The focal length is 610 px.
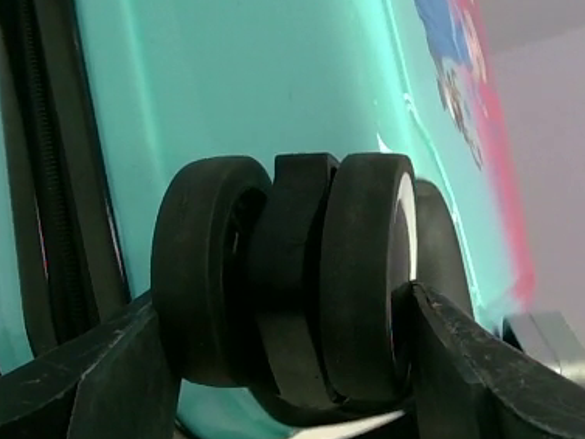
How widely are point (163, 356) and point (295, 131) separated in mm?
86

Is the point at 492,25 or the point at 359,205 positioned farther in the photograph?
the point at 492,25

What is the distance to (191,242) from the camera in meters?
0.12

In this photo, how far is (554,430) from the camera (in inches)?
2.32

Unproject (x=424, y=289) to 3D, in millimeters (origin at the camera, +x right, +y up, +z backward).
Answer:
(30, -16, -137)

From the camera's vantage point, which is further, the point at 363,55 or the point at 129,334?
the point at 363,55

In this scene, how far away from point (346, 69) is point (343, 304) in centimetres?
9.0

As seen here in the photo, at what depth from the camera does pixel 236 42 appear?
0.19 metres

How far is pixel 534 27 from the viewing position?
0.86 m

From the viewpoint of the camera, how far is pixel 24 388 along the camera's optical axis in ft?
0.28

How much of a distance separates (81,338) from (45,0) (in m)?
0.15

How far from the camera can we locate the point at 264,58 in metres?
0.19

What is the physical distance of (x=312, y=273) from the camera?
0.413ft

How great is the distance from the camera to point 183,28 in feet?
0.65

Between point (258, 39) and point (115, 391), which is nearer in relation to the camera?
point (115, 391)

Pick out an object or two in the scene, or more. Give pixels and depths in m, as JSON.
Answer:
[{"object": "teal shell", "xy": [225, 6], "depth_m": 0.195}]

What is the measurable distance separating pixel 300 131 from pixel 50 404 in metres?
0.12

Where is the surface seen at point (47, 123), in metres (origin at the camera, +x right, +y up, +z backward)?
(-0.081, 0.032, -0.206)
